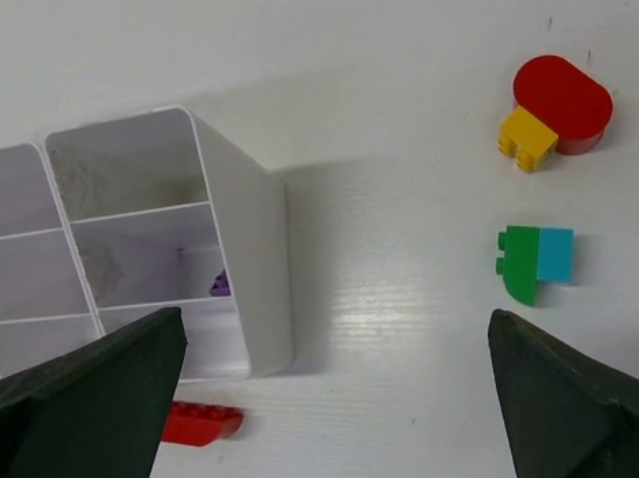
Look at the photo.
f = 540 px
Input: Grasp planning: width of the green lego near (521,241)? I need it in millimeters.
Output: 24mm.
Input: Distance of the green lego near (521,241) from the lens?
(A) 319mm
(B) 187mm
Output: A
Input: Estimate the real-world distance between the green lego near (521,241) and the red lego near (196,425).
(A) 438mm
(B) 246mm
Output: B
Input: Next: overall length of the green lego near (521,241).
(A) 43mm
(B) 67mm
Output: A
